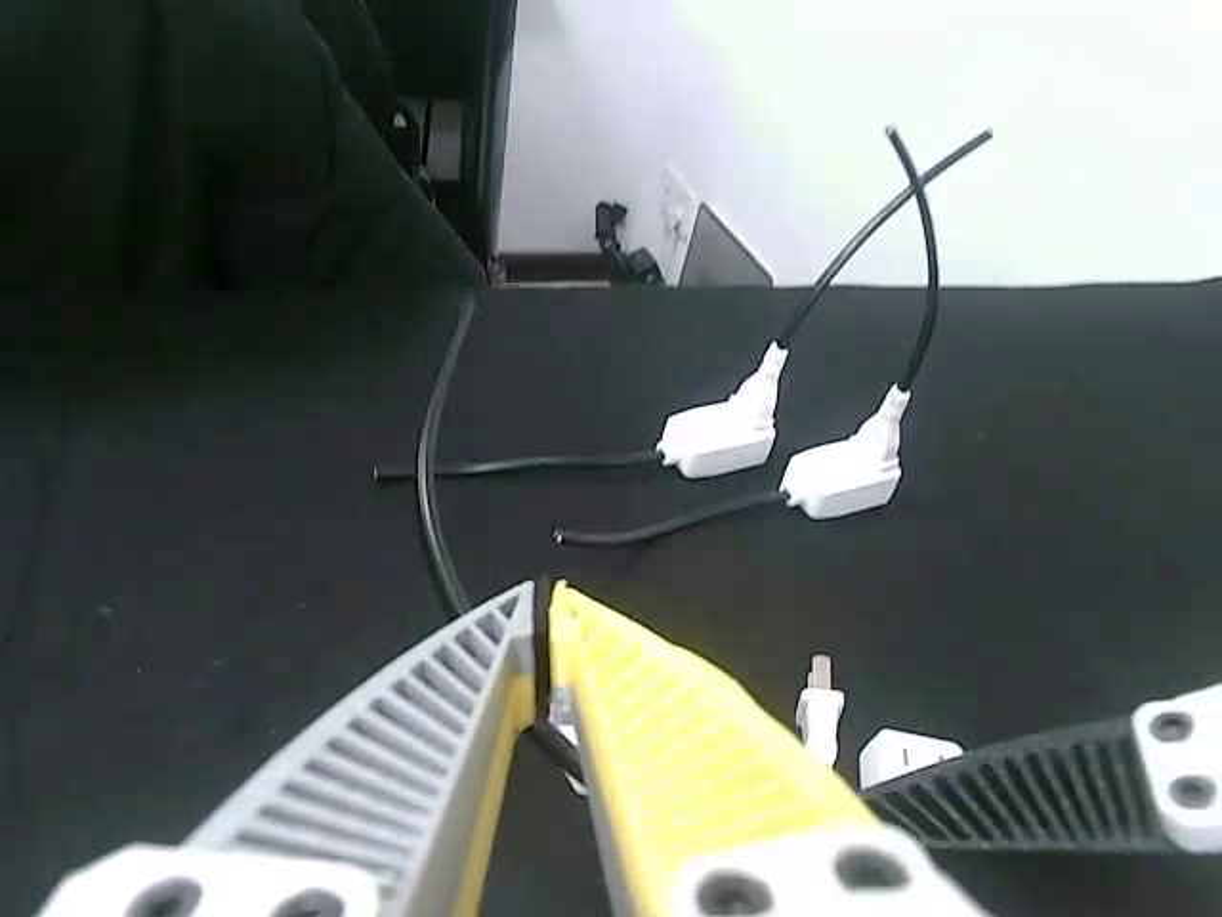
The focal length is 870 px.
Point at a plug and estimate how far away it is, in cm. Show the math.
Position in the image: (722, 438)
Edges: (721, 402), (764, 461)
Size in pixels = √((764 - 721)² + (461 - 402)²) = 73 px
Physical size ≈ 3.5 cm
Depth = focal length × physical size / size in pixels = 870 × 3.5 / 73 = 41.7 cm
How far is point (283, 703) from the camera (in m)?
0.288
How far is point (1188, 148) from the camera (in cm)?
66.3
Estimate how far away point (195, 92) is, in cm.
41.1
